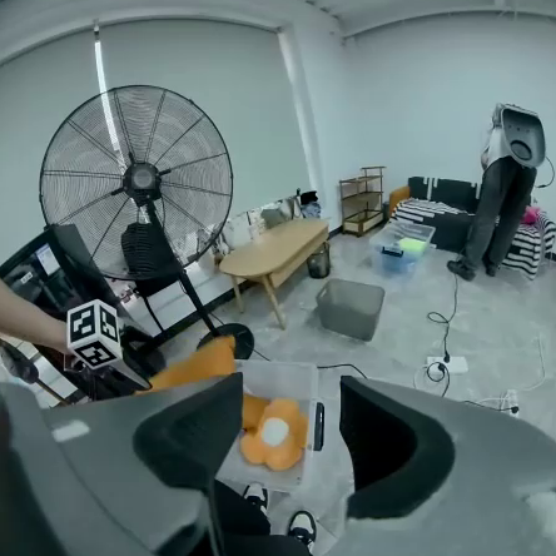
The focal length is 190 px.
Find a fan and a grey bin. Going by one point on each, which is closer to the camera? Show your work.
Fan: pixel (137, 165), depth: about 51.2 cm
Grey bin: pixel (348, 308), depth: about 95.6 cm
Compare the depths: 51.2 < 95.6
Answer: fan
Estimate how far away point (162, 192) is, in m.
0.624
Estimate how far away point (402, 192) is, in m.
1.885
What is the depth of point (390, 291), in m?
1.298
